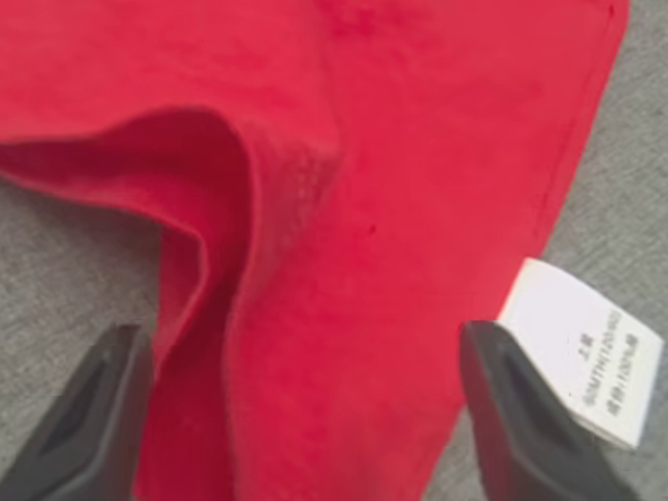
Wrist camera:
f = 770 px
<question>Could you estimate how far the spot at column 183, row 11 is from the camera? I need it in cm. Just the number.</question>
<answer>14.9</answer>
<question>How distant is the spot at column 278, row 482 from the spot at column 25, row 465? I need it in cm. Just the number.</question>
<answer>4.8</answer>
<question>In three-dimensional space, how far apart are the spot at column 183, row 11 and the spot at column 464, row 98? I need it in cm. Just the number.</question>
<answer>6.3</answer>
<question>What margin of depth does the spot at column 464, row 98 have over the spot at column 131, row 267? I need it in cm. Just the number.</question>
<answer>3.7</answer>
<question>How far into the scene is the spot at column 278, row 482, counting from the camera? I need it in cm. Just the number.</question>
<answer>11.8</answer>
<question>Where along the depth axis is the spot at column 25, row 465, counting from the camera? I need it in cm. Just the number.</question>
<answer>7.8</answer>
<question>What is the distance between the camera and the spot at column 29, row 346? I need it in cm. Just the number.</question>
<answer>12.3</answer>
